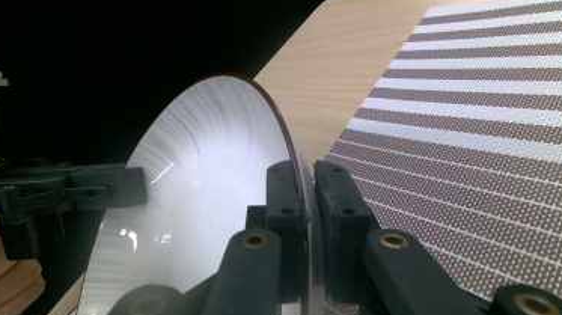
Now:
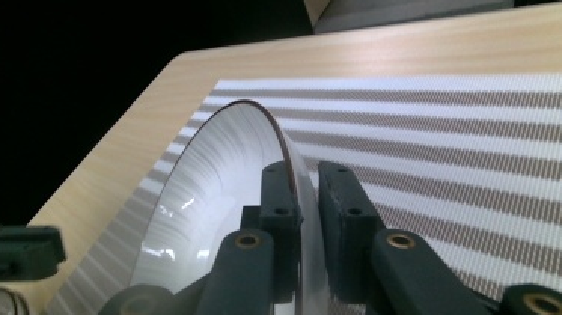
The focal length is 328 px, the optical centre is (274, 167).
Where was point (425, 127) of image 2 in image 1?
out of view
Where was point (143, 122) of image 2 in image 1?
[310, 64]
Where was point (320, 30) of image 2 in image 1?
hidden
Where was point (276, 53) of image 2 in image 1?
out of view
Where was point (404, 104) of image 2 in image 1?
out of view
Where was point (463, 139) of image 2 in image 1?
out of view
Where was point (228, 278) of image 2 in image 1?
on the gripper
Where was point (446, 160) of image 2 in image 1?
out of view
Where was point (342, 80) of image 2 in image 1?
out of view
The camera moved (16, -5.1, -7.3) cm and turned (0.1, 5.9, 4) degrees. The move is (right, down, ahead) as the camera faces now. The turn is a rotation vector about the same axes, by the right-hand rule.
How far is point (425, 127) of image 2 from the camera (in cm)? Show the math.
Match in image 1: out of view, so can't triangulate
Depth by eye ≈ 20.2 cm
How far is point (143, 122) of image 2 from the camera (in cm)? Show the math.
Match in image 1: (310, 64)
Lens distortion: small
Corrected for the turn = (310, 64) rotated by (-0.1, -5.9, -4) degrees = (269, 64)
Parallax in x = 269 − 143 = 126 px
Pixels from centre = 269 − 274 = -5 px
Depth = (focal length × move right − pixels from centre × move ahead) ÷ parallax = (328 × 16 − (-5) × (-7.3)) ÷ 126 = (5248 − 36.5) ÷ 126 = 5211.5 ÷ 126 = 41.4 cm
